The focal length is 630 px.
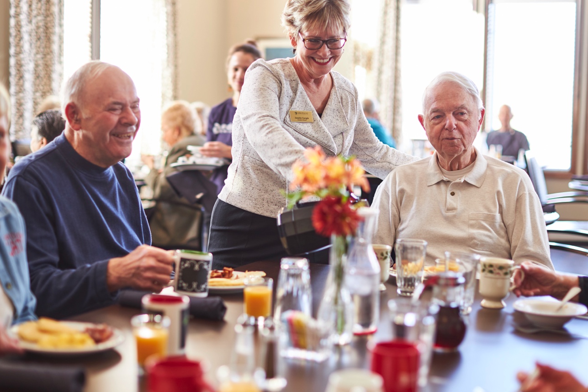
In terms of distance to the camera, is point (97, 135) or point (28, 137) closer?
point (97, 135)

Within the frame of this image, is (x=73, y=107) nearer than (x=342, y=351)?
No

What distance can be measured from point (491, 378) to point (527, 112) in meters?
8.53

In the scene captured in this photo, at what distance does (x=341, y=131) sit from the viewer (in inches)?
100

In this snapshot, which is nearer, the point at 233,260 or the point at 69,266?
the point at 69,266

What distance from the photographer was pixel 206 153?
14.7ft

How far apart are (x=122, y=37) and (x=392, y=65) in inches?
148

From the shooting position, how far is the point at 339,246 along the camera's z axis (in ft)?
4.19

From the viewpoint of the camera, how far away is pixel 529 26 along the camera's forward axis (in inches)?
355

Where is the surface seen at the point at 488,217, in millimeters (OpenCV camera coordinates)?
(702, 77, 2291)

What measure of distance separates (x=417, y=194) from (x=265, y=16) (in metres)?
7.47

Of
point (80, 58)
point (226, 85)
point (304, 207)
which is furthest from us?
point (226, 85)

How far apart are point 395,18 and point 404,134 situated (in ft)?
5.47

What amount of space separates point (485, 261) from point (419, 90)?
8119mm

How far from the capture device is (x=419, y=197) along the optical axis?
2410 millimetres

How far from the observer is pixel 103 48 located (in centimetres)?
756

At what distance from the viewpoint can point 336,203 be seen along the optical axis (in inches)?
49.1

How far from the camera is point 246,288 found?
1477mm

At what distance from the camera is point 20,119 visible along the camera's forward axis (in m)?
6.26

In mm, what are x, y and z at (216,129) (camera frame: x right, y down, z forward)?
(-582, -497, 4794)

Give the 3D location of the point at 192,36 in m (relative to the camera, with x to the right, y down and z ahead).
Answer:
(-1.42, -2.22, 8.87)

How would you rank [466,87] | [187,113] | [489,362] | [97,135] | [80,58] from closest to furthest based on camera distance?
[489,362], [97,135], [466,87], [187,113], [80,58]

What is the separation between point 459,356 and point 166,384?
26.4 inches
